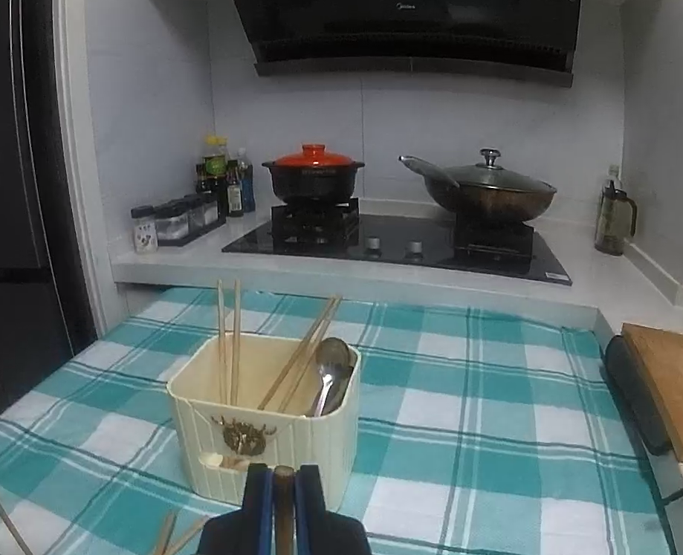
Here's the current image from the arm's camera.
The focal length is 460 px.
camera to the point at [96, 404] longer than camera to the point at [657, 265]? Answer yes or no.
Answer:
no
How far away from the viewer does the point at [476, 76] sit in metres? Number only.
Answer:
1.179
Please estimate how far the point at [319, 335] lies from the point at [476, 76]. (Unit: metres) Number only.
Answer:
1.048
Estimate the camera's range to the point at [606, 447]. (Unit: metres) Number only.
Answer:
0.473
